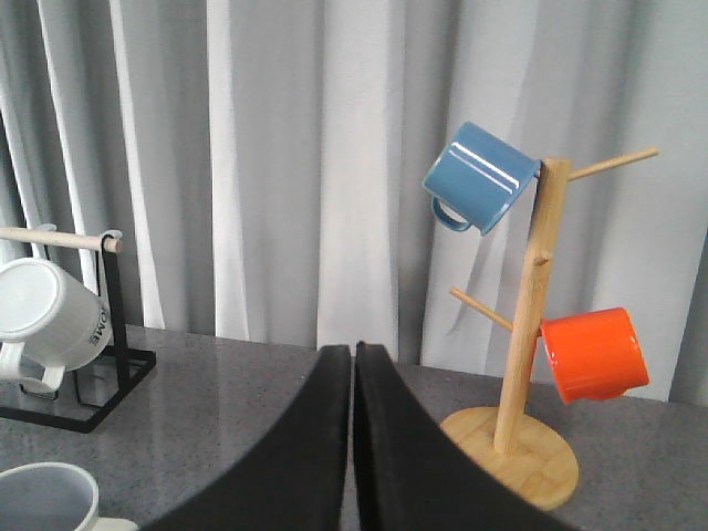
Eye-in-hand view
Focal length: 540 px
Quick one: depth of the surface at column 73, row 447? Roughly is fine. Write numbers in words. Fifty-one centimetres.
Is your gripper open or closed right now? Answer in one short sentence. My gripper looks closed.
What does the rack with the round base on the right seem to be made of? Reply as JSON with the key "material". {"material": "wood"}
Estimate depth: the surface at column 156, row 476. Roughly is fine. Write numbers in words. Forty-eight centimetres.
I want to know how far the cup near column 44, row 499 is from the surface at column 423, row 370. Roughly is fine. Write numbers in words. Forty-two centimetres.
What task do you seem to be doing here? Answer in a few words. Hanging mugs on a rack
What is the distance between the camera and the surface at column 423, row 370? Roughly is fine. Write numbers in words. Sixty-six centimetres.
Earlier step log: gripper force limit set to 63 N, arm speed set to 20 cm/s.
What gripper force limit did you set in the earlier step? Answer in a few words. 63 N
